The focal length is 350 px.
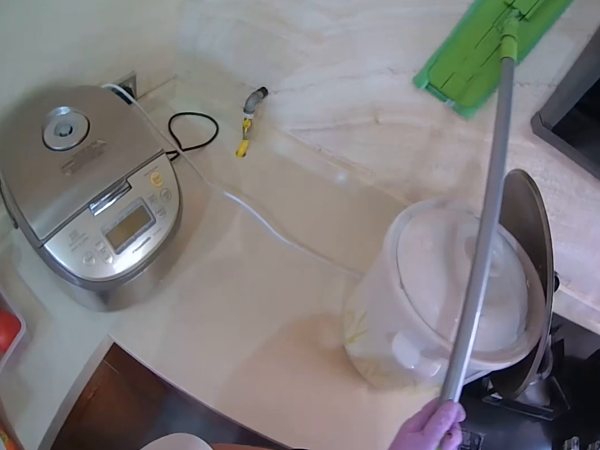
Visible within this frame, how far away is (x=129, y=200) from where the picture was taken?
0.437 metres

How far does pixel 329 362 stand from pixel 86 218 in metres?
0.446

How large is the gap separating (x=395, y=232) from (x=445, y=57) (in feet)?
1.104

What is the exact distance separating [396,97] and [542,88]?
293mm

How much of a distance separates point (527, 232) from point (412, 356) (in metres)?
0.291

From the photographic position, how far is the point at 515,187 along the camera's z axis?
0.477 m

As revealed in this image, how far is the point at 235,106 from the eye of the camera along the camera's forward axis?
2.726ft

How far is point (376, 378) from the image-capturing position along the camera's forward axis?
50.9cm

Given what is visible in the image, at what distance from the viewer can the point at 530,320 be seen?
0.406 metres

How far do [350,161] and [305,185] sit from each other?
4.77 inches

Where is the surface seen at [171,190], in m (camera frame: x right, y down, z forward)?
(-0.193, -0.048, 0.489)

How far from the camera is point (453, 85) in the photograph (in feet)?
1.781

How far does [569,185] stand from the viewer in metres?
0.571

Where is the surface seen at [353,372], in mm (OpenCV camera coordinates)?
(84, 261, 569)

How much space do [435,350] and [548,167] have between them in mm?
477

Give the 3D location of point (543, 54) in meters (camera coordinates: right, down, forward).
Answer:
(0.412, -0.305, 0.443)

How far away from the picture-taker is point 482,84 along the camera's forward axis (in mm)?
517

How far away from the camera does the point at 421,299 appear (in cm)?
39.4
